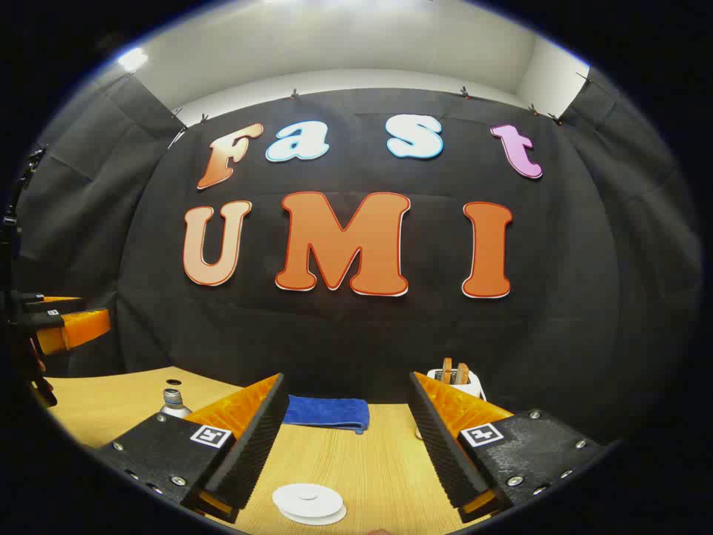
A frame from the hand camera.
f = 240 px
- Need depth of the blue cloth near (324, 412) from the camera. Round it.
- 0.50 metres
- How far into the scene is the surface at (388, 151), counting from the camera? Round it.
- 0.66 metres
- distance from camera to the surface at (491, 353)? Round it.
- 0.53 metres
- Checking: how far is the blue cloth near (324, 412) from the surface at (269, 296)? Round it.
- 0.39 metres
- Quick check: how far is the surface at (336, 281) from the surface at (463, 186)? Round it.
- 0.48 metres
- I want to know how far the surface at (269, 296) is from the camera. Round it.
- 0.61 metres
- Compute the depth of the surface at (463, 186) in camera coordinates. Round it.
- 0.61 metres
